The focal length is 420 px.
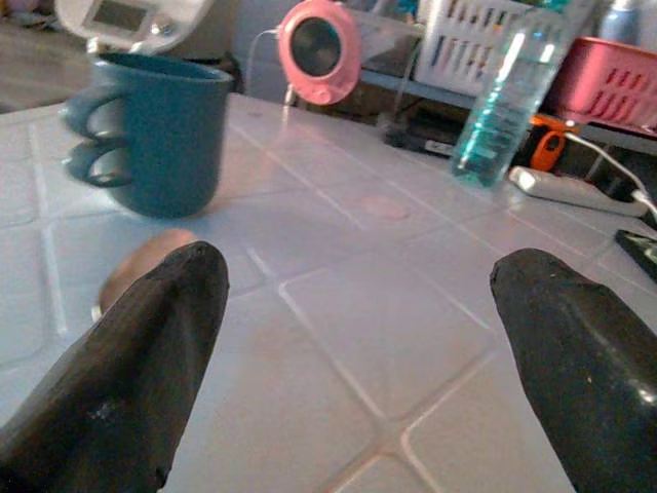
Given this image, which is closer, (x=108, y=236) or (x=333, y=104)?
(x=108, y=236)

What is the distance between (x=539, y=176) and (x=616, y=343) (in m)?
0.558

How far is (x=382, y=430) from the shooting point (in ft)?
0.588

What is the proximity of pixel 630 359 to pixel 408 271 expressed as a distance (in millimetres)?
240

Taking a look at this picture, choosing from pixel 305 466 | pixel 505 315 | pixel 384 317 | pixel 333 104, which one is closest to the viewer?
pixel 505 315

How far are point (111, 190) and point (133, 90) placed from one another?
0.237ft

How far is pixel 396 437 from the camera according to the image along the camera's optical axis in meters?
0.178

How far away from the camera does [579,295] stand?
0.238 feet

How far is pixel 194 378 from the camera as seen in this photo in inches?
3.19

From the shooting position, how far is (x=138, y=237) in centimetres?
25.3

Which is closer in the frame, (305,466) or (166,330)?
(166,330)

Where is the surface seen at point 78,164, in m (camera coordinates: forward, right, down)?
(0.227, -0.137, -0.042)

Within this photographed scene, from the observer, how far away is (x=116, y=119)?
235 mm

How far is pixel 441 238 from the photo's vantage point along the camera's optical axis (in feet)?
1.192

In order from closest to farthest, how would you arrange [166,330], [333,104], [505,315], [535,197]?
[166,330] → [505,315] → [535,197] → [333,104]

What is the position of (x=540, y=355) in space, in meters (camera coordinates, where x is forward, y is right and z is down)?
(0.080, 0.041, 0.022)

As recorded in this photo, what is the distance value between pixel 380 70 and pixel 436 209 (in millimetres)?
314

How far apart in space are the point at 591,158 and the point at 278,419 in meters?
0.638

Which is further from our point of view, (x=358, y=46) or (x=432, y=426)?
(x=358, y=46)

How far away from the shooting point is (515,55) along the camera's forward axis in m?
0.459

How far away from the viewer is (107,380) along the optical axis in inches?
2.21

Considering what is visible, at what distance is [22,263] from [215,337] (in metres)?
0.173

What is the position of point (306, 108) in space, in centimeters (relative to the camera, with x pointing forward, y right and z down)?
(70.9, -3.8, -22.7)
